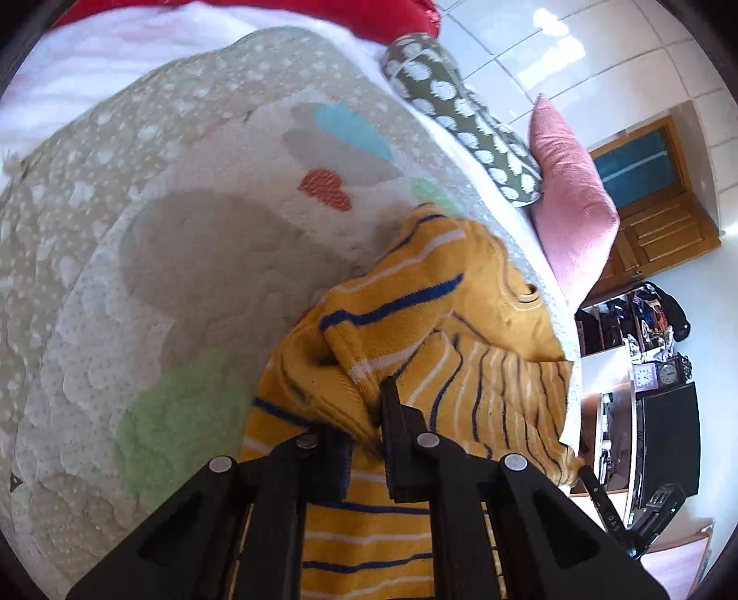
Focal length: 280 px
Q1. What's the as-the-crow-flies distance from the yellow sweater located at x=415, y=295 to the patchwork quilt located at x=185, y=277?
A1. About 0.12 metres

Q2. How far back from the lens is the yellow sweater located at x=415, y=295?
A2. About 0.13 metres

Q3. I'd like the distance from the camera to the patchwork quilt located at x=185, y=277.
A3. About 0.12 metres

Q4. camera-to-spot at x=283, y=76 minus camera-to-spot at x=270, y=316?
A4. About 0.05 metres

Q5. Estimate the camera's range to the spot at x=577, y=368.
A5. About 0.52 metres

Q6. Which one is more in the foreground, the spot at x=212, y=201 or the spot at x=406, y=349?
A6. The spot at x=406, y=349

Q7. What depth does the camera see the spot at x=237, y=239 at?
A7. About 0.15 metres

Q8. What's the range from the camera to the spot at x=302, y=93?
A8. About 0.21 metres

